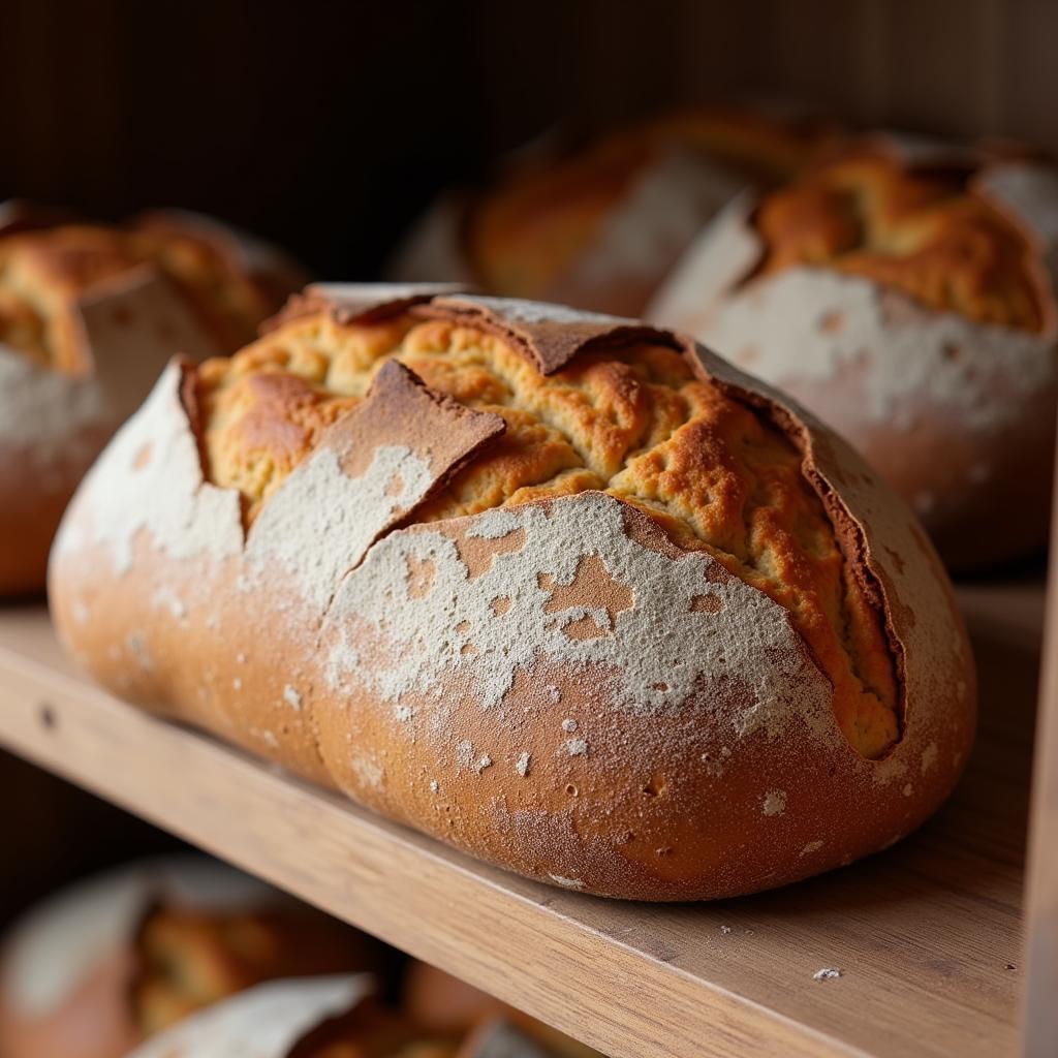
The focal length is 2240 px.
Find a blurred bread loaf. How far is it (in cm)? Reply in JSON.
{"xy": [605, 209], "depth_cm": 99.9}
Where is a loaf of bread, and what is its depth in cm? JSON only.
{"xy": [526, 591], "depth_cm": 57.7}
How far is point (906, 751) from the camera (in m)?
0.588
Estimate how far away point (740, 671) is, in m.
0.567
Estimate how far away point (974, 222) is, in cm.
82.2
